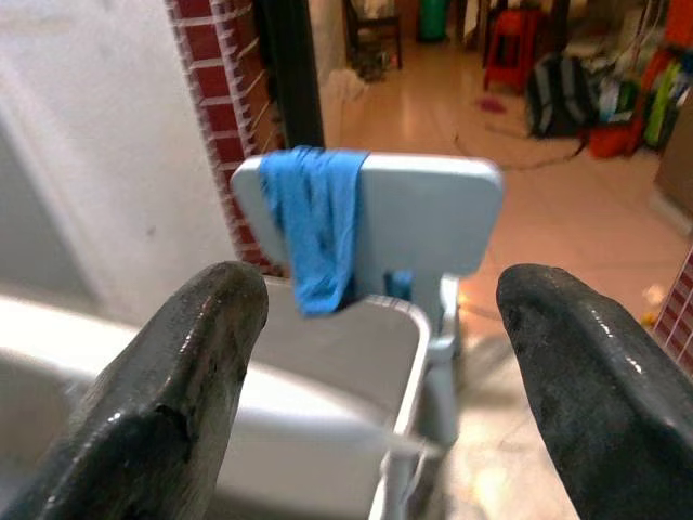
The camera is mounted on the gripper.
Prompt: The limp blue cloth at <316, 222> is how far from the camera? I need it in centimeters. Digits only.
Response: 62.3

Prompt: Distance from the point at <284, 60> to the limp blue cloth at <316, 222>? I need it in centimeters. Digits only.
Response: 35.8

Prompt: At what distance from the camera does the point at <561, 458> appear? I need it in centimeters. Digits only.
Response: 7.6

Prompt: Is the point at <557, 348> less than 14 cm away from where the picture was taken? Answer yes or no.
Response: Yes

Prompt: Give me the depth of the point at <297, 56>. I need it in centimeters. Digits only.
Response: 80.8

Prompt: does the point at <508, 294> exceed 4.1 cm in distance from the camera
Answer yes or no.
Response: Yes

